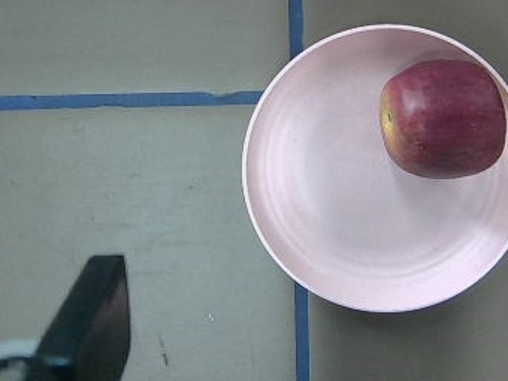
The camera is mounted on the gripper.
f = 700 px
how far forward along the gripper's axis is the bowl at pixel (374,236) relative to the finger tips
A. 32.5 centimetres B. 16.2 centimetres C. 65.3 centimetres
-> A
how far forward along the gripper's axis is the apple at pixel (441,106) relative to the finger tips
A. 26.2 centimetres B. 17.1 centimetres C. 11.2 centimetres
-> A
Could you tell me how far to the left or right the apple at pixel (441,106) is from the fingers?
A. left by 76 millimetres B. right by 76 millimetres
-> B
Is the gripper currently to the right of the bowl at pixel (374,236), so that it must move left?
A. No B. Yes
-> A
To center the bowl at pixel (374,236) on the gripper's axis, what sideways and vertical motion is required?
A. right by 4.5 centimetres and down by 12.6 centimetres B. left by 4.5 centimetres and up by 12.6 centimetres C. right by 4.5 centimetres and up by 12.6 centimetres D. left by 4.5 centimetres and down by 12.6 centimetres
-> A
